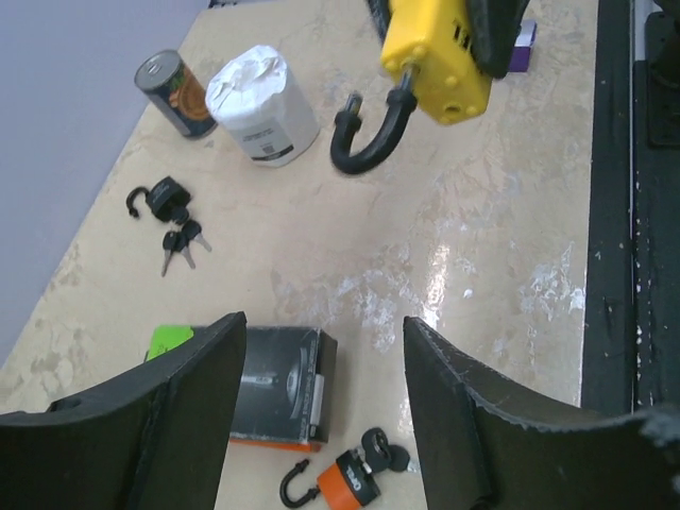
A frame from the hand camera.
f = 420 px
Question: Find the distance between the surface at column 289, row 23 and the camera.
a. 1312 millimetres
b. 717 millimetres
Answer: b

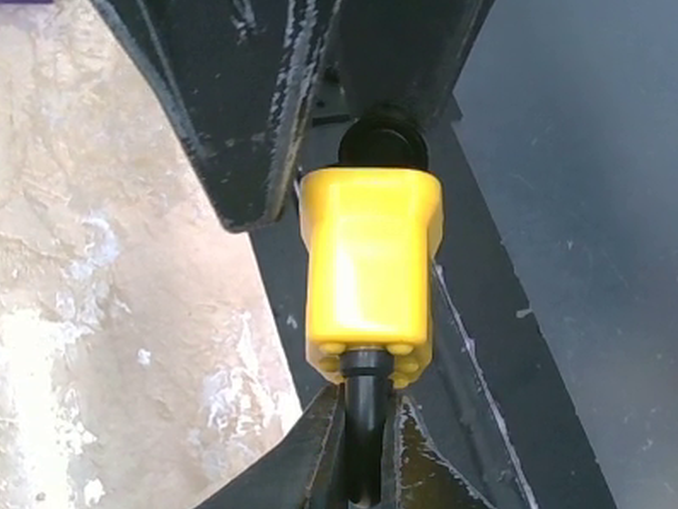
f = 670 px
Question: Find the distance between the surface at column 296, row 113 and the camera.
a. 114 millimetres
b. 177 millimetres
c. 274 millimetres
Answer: a

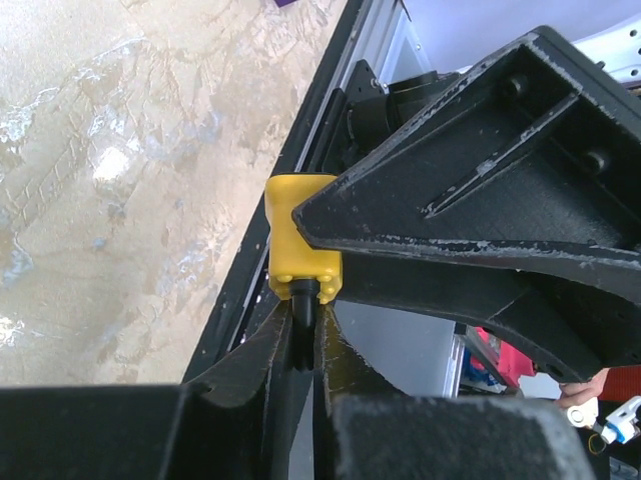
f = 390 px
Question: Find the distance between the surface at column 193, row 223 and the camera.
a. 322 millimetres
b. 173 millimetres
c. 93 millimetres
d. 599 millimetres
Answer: a

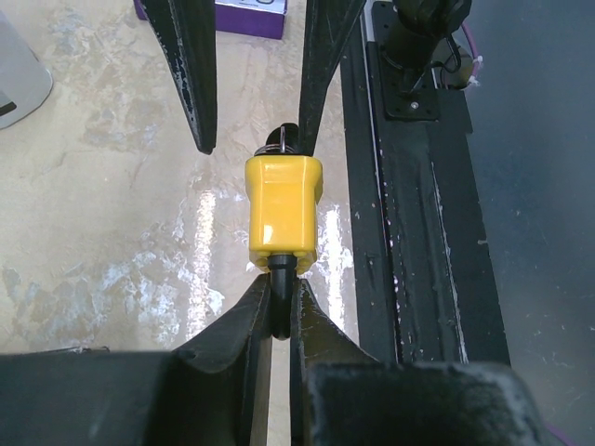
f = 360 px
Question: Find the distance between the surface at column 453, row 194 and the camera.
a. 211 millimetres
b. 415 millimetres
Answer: b

